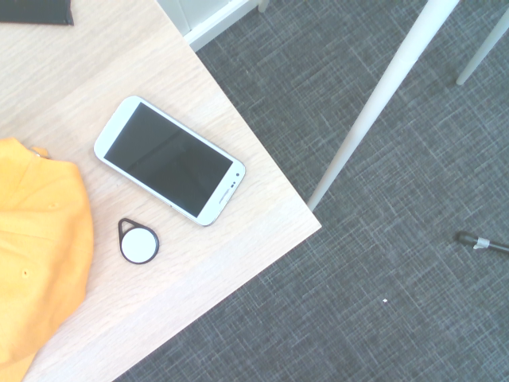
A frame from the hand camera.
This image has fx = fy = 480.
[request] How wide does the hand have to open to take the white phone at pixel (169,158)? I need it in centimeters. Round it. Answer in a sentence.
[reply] For the white phone at pixel (169,158), the width is 7 cm.
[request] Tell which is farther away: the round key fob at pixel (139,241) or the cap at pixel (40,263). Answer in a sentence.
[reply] Between the round key fob at pixel (139,241) and the cap at pixel (40,263), the object deeper in the scene is the round key fob.
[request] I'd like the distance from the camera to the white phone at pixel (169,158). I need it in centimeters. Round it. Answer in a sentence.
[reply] The white phone at pixel (169,158) is at a depth of 47 cm.
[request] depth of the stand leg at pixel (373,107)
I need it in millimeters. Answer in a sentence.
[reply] The range from the camera to the stand leg at pixel (373,107) is 566 mm.
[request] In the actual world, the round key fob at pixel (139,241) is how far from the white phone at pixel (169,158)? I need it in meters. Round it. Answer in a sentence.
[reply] Between the round key fob at pixel (139,241) and the white phone at pixel (169,158), the distance is 0.09 m.
